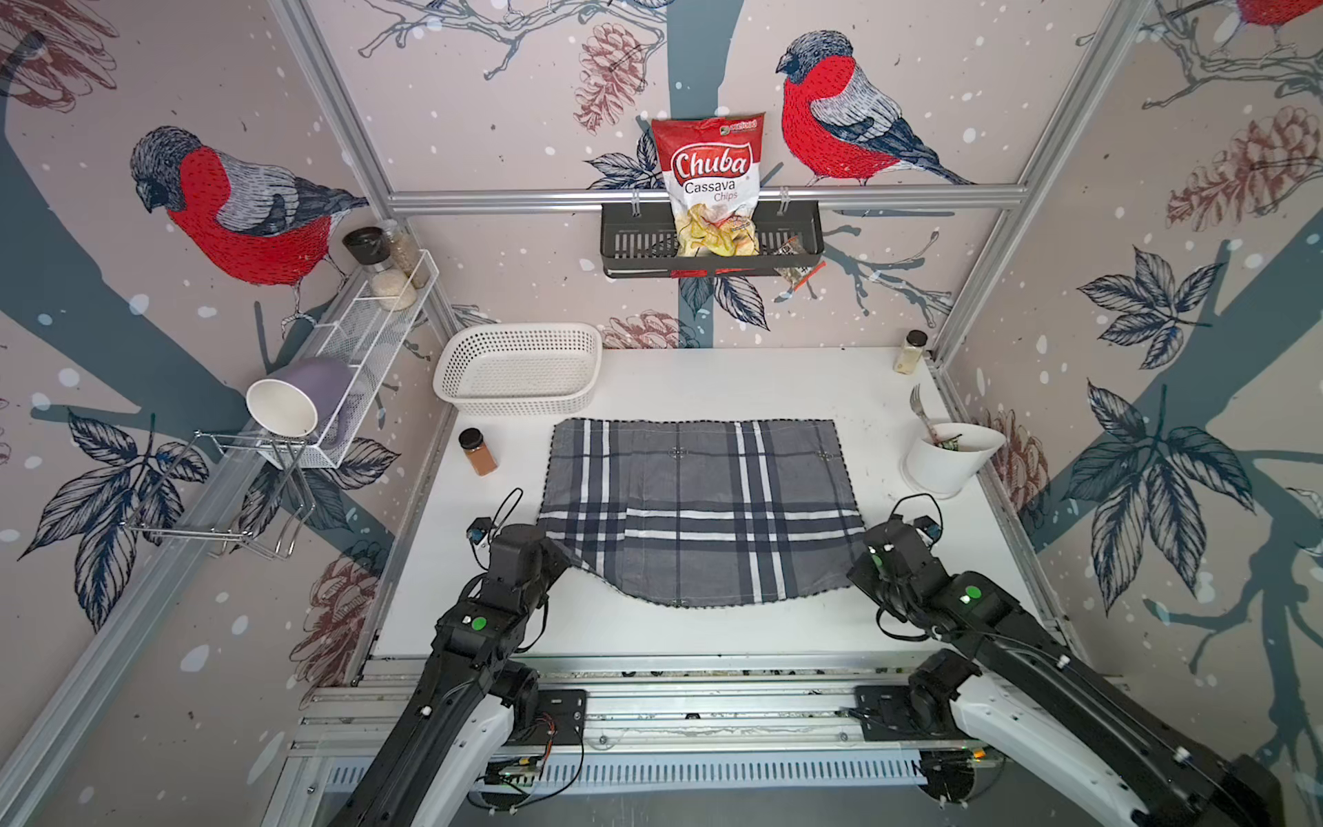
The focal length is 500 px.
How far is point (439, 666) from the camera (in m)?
0.527
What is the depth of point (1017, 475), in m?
1.010
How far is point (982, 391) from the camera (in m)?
1.118
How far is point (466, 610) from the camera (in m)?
0.575
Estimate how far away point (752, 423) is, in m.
1.106
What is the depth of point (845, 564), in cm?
89.5
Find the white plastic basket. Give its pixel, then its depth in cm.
(486, 369), 122.1 cm
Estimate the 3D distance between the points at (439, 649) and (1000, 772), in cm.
75.6
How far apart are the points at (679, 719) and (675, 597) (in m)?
0.173
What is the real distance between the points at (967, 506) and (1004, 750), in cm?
47.7
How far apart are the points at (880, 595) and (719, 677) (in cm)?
29.9
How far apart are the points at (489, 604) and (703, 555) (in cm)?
41.2
